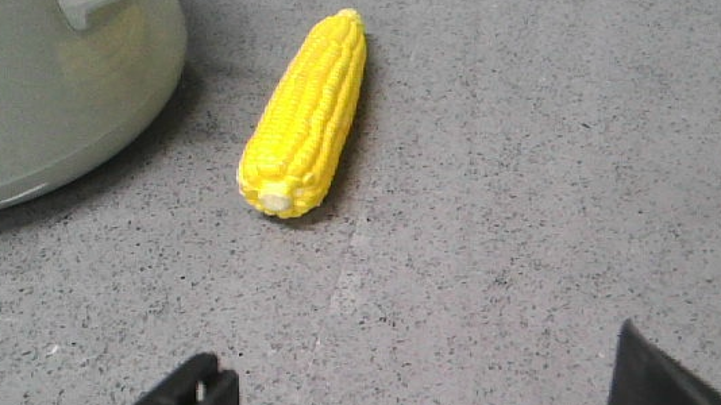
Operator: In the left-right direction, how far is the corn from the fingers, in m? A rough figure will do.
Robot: left by 0.07
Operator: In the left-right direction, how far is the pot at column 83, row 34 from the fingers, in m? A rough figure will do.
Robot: left by 0.17
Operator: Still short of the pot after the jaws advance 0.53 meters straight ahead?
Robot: No.
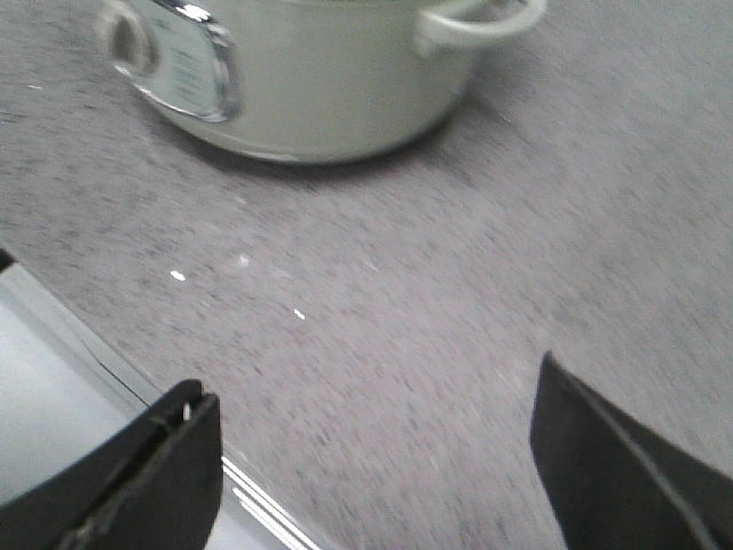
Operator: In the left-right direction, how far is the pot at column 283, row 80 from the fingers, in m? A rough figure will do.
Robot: left by 0.05
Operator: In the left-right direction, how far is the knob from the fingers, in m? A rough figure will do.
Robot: left by 0.13
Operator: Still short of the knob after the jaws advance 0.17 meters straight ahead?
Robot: Yes.
